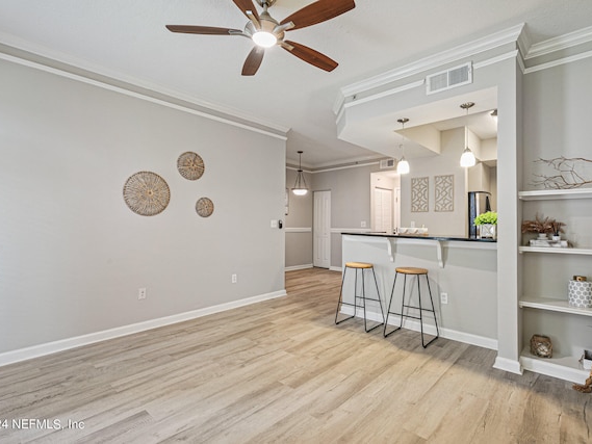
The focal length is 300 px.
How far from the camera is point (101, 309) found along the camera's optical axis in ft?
10.6

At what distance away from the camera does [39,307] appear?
288 centimetres

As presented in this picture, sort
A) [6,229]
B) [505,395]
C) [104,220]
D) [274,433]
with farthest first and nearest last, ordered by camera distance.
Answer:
[104,220] > [6,229] > [505,395] > [274,433]

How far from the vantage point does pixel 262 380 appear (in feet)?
7.99

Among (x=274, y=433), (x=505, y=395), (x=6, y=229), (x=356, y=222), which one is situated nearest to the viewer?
(x=274, y=433)

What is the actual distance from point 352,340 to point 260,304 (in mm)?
1831

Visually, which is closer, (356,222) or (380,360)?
(380,360)

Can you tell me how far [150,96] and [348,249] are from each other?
3185 millimetres

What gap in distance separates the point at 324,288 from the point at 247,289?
5.58 ft

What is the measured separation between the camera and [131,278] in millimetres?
3466

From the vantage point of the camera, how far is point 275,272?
5.06 metres

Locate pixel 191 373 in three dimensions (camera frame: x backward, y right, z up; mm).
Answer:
(-2548, -874, -1282)

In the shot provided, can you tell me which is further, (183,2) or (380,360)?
(380,360)

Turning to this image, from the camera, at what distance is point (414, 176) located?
547cm

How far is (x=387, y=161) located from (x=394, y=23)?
4552mm

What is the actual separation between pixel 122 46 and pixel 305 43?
5.66 feet

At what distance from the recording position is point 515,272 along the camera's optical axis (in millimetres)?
2488

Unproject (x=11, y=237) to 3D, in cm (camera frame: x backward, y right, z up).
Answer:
(-275, -255, -14)

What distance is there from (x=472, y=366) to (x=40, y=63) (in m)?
4.86

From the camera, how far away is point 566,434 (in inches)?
69.0

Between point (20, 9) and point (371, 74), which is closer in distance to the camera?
point (20, 9)

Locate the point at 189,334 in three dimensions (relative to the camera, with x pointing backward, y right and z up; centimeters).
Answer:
(-343, -120, -128)

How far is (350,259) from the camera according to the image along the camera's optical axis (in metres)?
4.22
